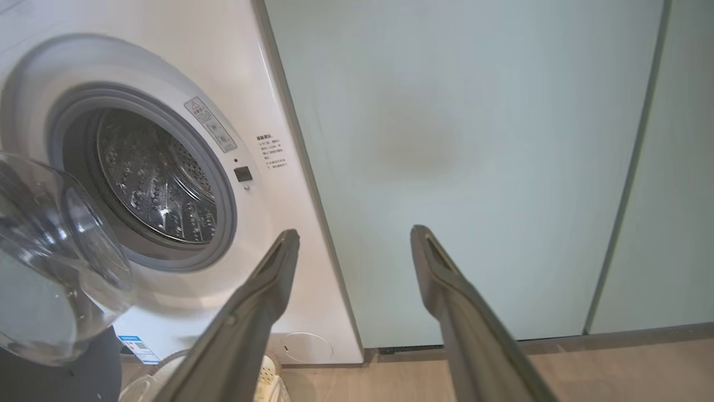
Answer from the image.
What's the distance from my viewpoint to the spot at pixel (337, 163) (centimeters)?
About 36.9 cm from the camera.

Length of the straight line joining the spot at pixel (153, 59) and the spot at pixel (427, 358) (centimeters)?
Somewhere around 71.5 cm.

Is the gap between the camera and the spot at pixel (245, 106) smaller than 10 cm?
Nope.

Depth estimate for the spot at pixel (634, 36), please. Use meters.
0.274 m, roughly.

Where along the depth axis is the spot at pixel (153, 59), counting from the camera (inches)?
13.0 in or so.

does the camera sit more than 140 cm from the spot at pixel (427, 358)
Nope.

